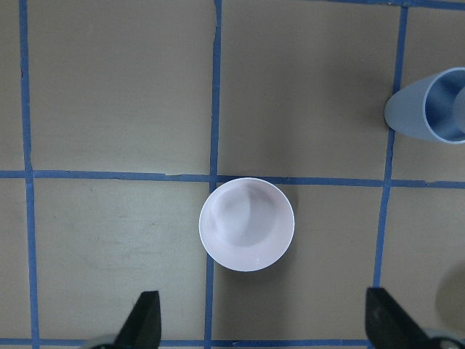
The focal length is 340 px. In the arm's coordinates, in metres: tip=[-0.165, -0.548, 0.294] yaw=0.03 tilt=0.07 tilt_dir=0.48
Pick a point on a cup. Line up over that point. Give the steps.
Cup: at (414, 115)
Going straight down, the gripper lands at: (232, 200)
Offset right in the picture ≈ 0.200 m
Offset up in the picture ≈ 0.101 m
Picture right, in the arm's axes = (cos(yaw), sin(yaw)) = (cos(0.03), sin(0.03)) = (1.000, 0.030)
Picture up, in the arm's axes = (-sin(yaw), cos(yaw)) = (-0.030, 1.000)
Move = offset right · picture right + offset up · picture up = 0.200 · (1.000, 0.030) + 0.101 · (-0.030, 1.000) = (0.197, 0.107) m
Target = tip + move = (-0.165, -0.548) + (0.197, 0.107) = (0.032, -0.441) m
Distance to move = √(0.197² + 0.107²) = 0.224 m
Lined up already (within 0.02 m)? 0.224 ≥ 0.02, so no
